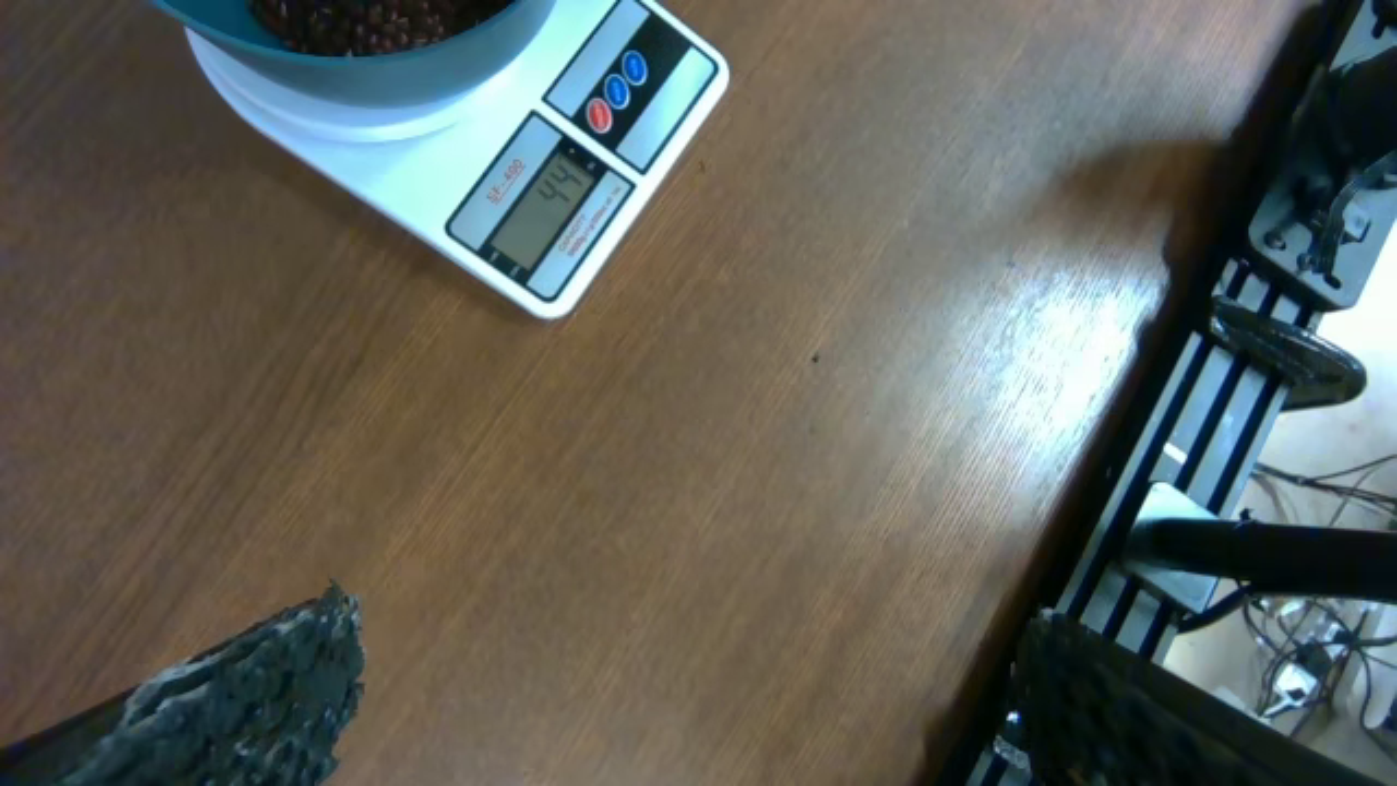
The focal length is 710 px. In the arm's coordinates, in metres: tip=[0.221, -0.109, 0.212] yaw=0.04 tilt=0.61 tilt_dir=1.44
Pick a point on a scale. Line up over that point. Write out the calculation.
Scale: at (516, 171)
Where the gripper would land: (638, 539)
Gap right in the picture ≈ -0.058 m
Gap up in the picture ≈ 0.159 m
Picture right, in the arm's axes = (cos(yaw), sin(yaw)) = (cos(0.04), sin(0.04)) = (0.999, 0.040)
Picture up, in the arm's axes = (-sin(yaw), cos(yaw)) = (-0.040, 0.999)
Move = gap right · picture right + gap up · picture up = -0.058 · (0.999, 0.040) + 0.159 · (-0.040, 0.999) = (-0.064, 0.157) m
Target = tip + move = (0.221, -0.109) + (-0.064, 0.157) = (0.157, 0.048) m
Length of the move = √((-0.064)² + 0.157²) = 0.170 m
Lined up already (within 0.02 m)? 0.170 ≥ 0.02, so no
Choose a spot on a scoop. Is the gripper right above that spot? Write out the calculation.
Scoop: at (415, 77)
Where the gripper would land: (638, 539)
Gap right in the picture ≈ -0.085 m
Gap up in the picture ≈ 0.164 m
Picture right, in the arm's axes = (cos(yaw), sin(yaw)) = (cos(0.04), sin(0.04)) = (0.999, 0.040)
Picture up, in the arm's axes = (-sin(yaw), cos(yaw)) = (-0.040, 0.999)
Move = gap right · picture right + gap up · picture up = -0.085 · (0.999, 0.040) + 0.164 · (-0.040, 0.999) = (-0.091, 0.160) m
Target = tip + move = (0.221, -0.109) + (-0.091, 0.160) = (0.130, 0.051) m
Length of the move = √((-0.091)² + 0.160²) = 0.184 m
Lined up (within 0.02 m)? 0.184 ≥ 0.02, so no
